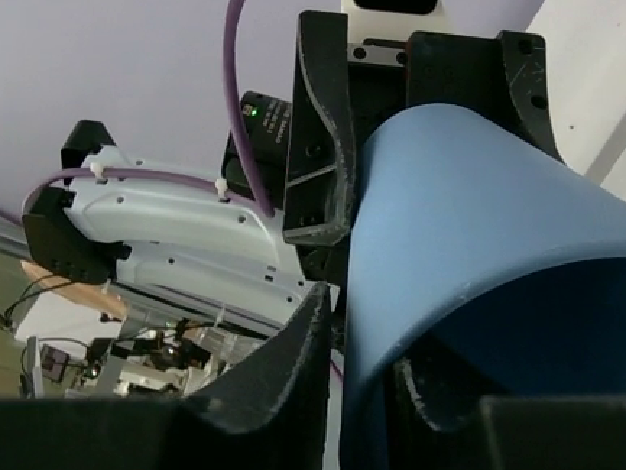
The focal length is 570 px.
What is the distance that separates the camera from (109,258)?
1.607 ft

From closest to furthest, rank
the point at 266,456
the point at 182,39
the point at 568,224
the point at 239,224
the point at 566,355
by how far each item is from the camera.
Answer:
the point at 266,456
the point at 568,224
the point at 566,355
the point at 239,224
the point at 182,39

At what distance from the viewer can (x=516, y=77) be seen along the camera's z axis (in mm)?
219

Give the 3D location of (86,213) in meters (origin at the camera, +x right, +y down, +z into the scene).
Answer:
(-0.165, -0.016, 0.428)

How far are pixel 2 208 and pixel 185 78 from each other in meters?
0.326

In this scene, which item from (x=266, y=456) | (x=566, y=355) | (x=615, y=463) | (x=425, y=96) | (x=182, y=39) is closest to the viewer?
(x=615, y=463)

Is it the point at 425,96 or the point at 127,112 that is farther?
the point at 127,112

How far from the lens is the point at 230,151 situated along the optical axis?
331 millimetres

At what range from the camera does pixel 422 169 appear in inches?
5.53

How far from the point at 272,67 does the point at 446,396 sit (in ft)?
2.379

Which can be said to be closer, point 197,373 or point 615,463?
point 615,463

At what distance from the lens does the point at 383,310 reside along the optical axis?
0.102m

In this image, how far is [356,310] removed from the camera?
0.120 metres

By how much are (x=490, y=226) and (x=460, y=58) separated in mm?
155

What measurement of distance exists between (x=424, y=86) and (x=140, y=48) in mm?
605

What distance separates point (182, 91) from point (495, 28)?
1.421 ft

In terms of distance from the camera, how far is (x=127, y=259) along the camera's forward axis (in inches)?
19.47

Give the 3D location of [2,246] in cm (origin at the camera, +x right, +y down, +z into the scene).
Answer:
(-43.7, 1.5, 83.4)

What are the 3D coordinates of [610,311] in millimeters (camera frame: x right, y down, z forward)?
(76, 20, 138)

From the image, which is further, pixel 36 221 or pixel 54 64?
pixel 54 64

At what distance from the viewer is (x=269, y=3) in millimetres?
719

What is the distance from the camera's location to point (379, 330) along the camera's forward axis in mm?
100

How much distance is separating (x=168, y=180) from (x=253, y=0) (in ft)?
1.265
